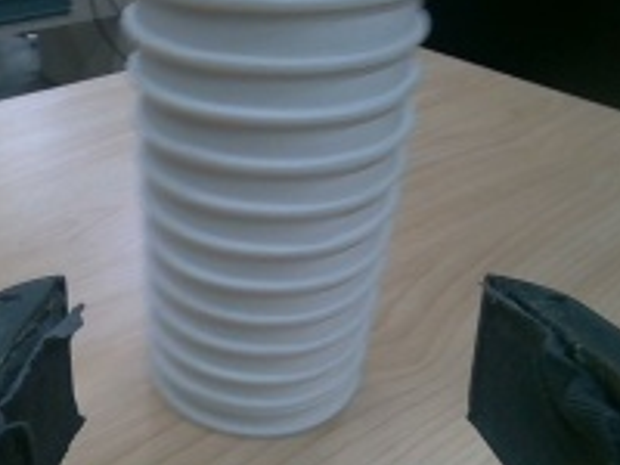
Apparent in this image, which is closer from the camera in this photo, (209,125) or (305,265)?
(209,125)

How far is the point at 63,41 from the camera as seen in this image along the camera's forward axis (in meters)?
1.910

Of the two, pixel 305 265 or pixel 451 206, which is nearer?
pixel 305 265

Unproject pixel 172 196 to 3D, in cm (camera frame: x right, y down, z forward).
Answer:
(-4.2, -1.1, 20.3)

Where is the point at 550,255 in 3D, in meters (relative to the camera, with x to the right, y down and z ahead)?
(0.123, 0.013, 0.373)

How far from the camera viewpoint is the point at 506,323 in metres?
0.095

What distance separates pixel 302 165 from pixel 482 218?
23.3 cm

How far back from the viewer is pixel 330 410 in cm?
25.4

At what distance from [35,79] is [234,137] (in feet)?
6.805

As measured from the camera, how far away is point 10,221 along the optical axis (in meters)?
0.350

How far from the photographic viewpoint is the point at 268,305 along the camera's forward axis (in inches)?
8.44

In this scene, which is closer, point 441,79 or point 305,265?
point 305,265

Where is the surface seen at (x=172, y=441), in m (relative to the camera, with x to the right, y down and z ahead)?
(-0.051, 0.077, 0.238)

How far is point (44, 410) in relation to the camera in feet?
0.259

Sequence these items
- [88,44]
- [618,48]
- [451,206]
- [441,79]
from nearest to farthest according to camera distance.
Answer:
1. [451,206]
2. [441,79]
3. [618,48]
4. [88,44]

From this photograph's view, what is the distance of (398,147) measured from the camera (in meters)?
0.212

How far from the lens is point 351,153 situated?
195 mm

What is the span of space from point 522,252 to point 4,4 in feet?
4.604

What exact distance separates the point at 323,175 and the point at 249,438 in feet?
0.356

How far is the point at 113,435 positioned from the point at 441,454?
0.121 meters

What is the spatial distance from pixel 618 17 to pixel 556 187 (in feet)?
2.445

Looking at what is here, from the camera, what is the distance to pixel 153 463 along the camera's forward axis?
0.229m

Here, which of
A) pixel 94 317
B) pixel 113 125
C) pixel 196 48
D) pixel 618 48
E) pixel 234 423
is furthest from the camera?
pixel 618 48
